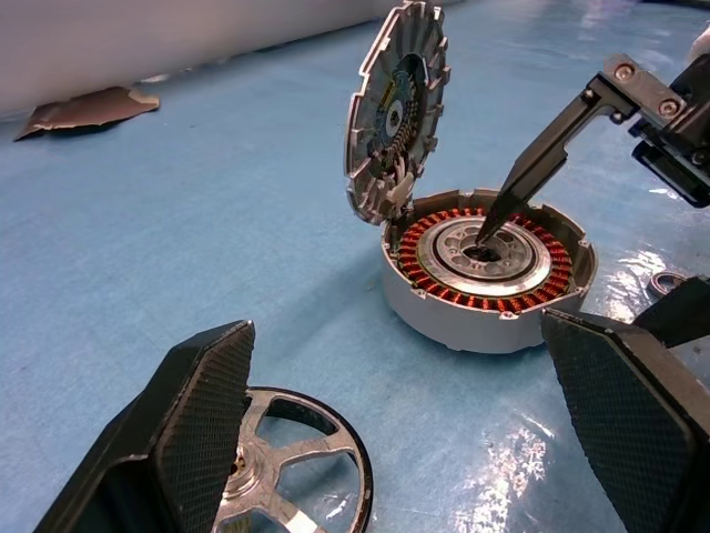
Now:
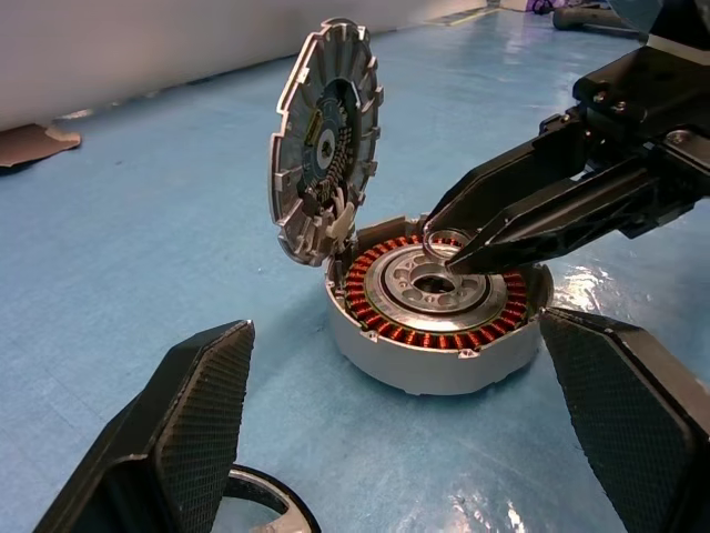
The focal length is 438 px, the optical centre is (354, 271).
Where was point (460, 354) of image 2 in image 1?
[501, 316]
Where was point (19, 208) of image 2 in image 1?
[108, 162]
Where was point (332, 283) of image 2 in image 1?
[387, 245]
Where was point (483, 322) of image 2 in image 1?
[525, 290]
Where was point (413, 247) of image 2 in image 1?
[465, 218]
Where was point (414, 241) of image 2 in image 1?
[466, 213]
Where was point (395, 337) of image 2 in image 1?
[442, 296]
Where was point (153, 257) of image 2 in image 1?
[224, 213]
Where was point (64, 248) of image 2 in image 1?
[148, 200]
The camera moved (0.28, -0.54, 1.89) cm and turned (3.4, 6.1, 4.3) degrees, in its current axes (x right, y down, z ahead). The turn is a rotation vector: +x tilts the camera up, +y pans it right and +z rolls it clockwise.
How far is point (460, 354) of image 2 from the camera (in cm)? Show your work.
Same point in image 1: (501, 316)
Lens distortion: small
With the camera's turn undone = (501, 316) rotated by (-3.4, -6.1, -4.3) degrees = (455, 332)
Disparity in y = 332 − 354 = -22 px
Pixels from centre = 332 − 271 = 61 px
Depth = (focal length × move down − pixels from centre × move ahead) / disparity = (438 × (-0.54) − 61 × 1.89) / (-22) = (-236.52 − 115.29) / (-22) = -351.81 / (-22) = 16.0 cm
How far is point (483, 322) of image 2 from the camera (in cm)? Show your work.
Same point in image 1: (525, 290)
Lens distortion: small
With the camera's turn undone = (525, 290) rotated by (-3.4, -6.1, -4.3) degrees = (476, 304)
Disparity in y = 304 − 322 = -18 px
Pixels from centre = 304 − 271 = 33 px
Depth = (focal length × move down − pixels from centre × move ahead) / disparity = (438 × (-0.54) − 33 × 1.89) / (-18) = (-236.52 − 62.37) / (-18) = -298.89 / (-18) = 16.6 cm
